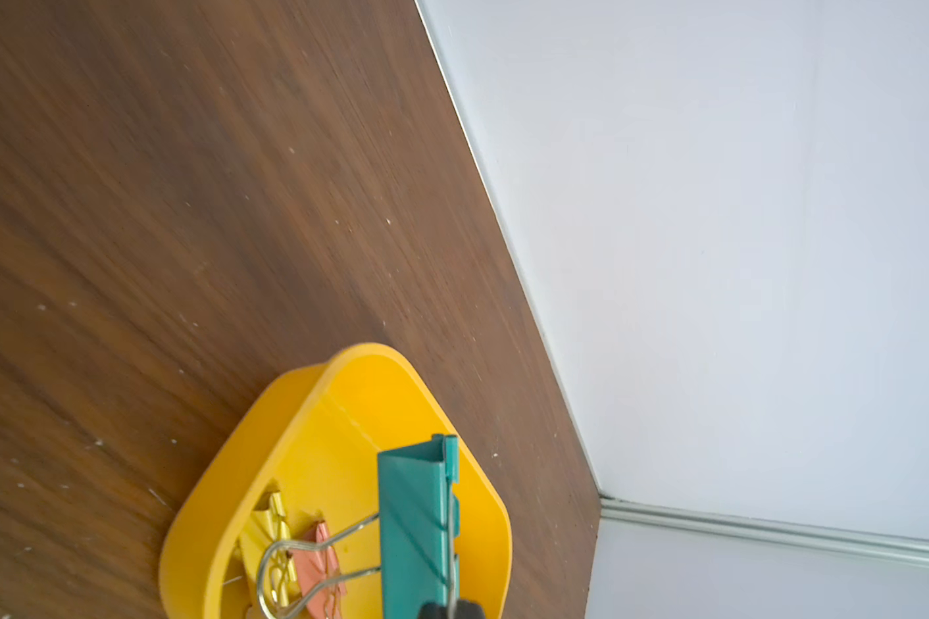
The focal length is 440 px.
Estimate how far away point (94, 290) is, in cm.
19.1
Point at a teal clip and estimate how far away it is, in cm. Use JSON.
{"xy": [416, 470], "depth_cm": 11.3}
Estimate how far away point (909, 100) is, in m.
0.34
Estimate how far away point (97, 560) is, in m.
0.19
